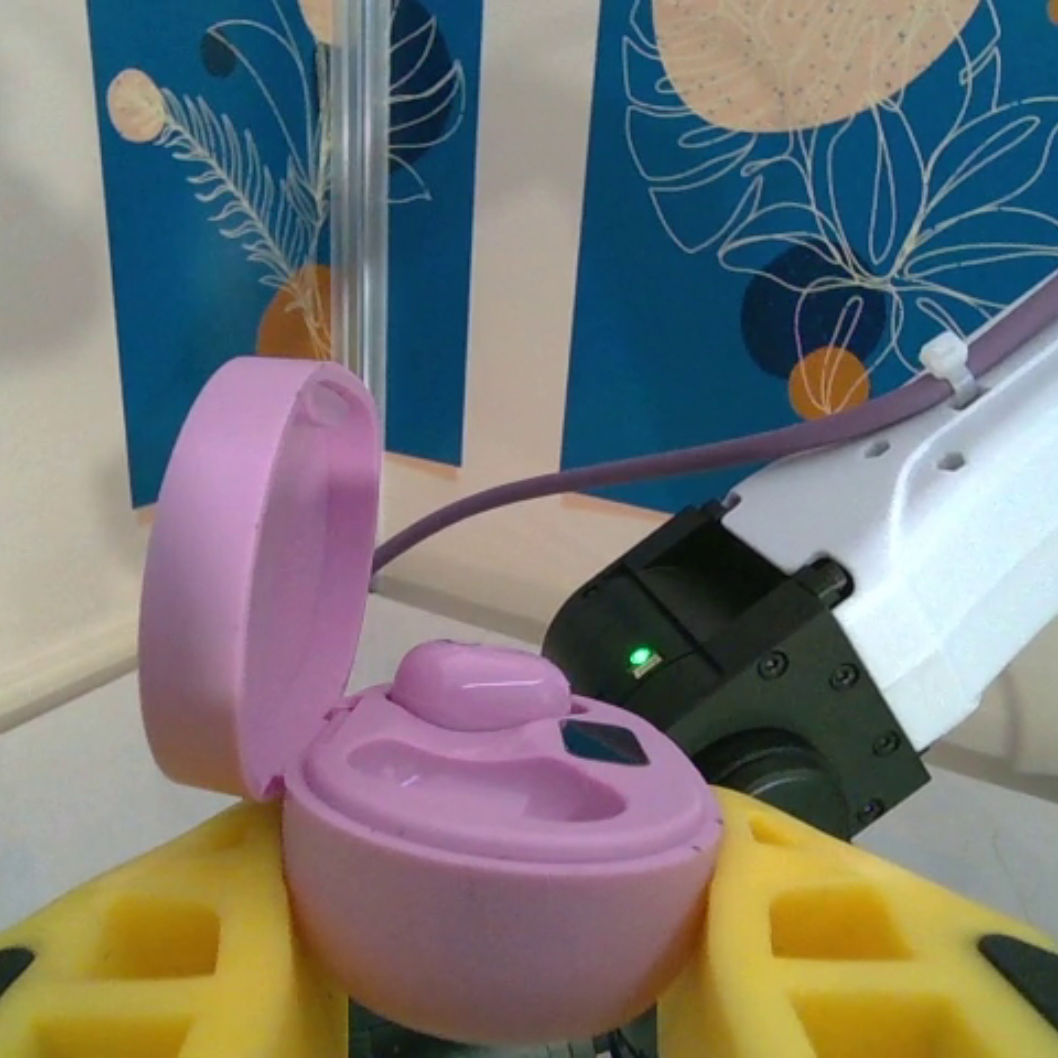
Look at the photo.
Question: If you scanned the image starting at its right edge, which would you reach last, the lid at column 236, row 541 or the pink earbud at column 461, row 688?
Answer: the lid

Question: Suppose the right side of the image were blacked out. Would the lid at column 236, row 541 be hidden?
Answer: no

